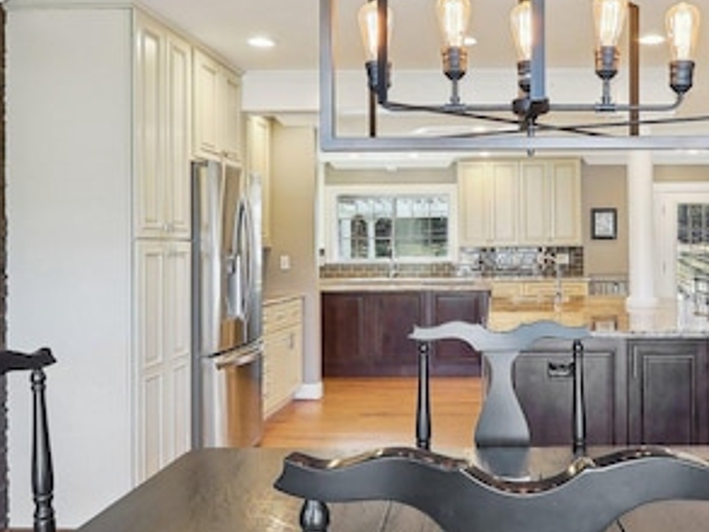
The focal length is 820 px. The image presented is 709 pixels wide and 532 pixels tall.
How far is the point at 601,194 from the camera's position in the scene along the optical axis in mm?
9340

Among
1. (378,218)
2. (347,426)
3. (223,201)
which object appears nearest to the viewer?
(223,201)

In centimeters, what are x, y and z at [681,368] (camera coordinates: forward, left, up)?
(410, -170, -54)

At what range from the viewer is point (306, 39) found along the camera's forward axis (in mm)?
4398

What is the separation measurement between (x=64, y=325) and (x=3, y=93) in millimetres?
1035

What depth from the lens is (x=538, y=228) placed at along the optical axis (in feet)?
28.4

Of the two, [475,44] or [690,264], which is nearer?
[475,44]

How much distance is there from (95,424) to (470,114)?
2.72m

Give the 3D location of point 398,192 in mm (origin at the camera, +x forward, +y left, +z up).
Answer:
(9245, -514, 830)

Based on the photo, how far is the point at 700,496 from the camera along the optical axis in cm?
75

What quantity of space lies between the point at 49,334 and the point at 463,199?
5655 millimetres

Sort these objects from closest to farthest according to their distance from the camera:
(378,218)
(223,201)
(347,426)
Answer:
(223,201) → (347,426) → (378,218)

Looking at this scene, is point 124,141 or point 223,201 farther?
point 223,201

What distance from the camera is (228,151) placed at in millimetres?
4982

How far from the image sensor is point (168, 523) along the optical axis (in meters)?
1.70

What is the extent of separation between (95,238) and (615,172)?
6.98 m

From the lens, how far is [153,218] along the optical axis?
3.93 metres

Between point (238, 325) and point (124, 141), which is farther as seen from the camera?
point (238, 325)

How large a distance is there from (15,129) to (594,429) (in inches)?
121

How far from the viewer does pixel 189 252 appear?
4347 millimetres

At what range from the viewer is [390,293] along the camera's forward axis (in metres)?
7.92

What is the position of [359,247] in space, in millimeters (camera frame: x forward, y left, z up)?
(9416, -86, 209)

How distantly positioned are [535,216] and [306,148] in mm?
3043
